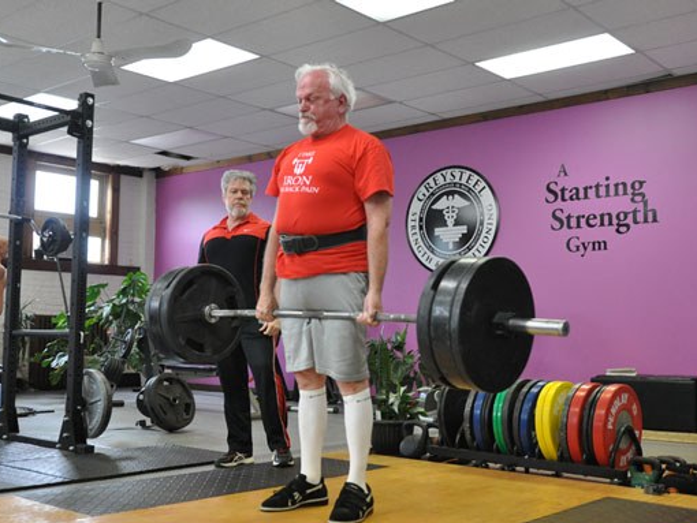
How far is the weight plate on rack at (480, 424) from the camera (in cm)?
334.4
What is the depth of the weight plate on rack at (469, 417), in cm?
337.1
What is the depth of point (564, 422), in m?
3.08
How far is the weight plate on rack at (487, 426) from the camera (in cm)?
333.2
